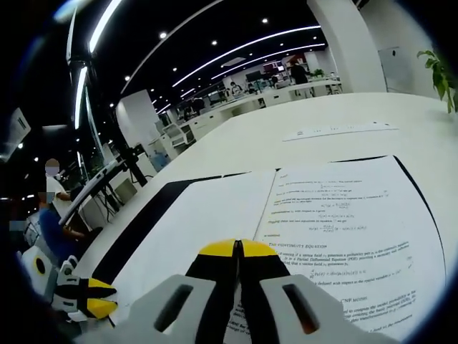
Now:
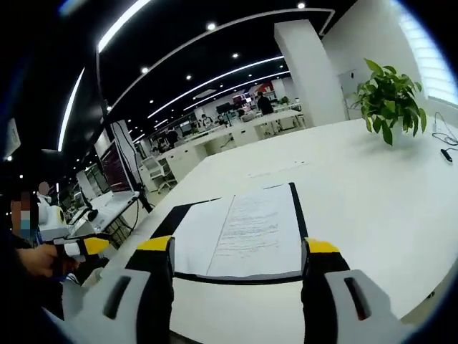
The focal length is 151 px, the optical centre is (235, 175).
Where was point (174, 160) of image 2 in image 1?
[198, 126]
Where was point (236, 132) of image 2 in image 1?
[268, 98]
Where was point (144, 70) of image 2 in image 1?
[162, 36]
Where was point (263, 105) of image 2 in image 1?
[297, 75]
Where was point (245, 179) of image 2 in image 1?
[292, 141]
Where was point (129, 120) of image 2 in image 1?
[152, 90]
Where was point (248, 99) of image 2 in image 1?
[280, 68]
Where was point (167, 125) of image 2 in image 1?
[194, 94]
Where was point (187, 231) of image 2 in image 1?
[161, 247]
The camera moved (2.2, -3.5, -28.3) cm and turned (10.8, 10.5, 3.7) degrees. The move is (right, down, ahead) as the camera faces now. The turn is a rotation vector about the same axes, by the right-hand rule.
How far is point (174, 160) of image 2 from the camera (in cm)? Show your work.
Match in image 1: (198, 126)
Lens distortion: small
Without the rotation = (198, 126) rotated by (-10.8, -10.5, -3.7) degrees = (167, 157)
Disparity in x = 167 - 174 = -7 px, too small to triangulate
Estimated depth ≈ 283.3 cm
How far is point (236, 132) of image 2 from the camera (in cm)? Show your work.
Match in image 1: (268, 98)
Lens distortion: too large to triangulate
Estimated depth ≈ 244.8 cm
